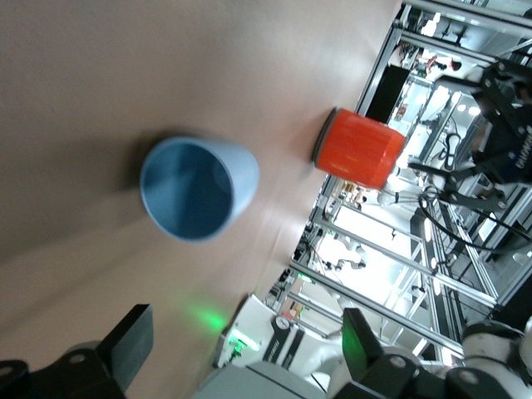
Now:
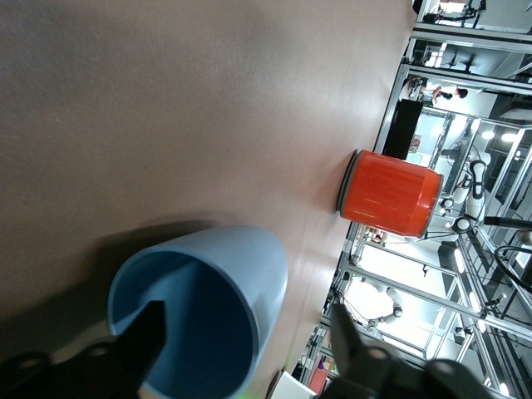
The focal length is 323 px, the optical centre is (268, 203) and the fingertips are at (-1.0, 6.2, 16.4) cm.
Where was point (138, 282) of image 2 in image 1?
[162, 162]
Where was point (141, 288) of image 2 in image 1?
[163, 167]
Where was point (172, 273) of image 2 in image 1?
[184, 163]
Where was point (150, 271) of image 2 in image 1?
[170, 157]
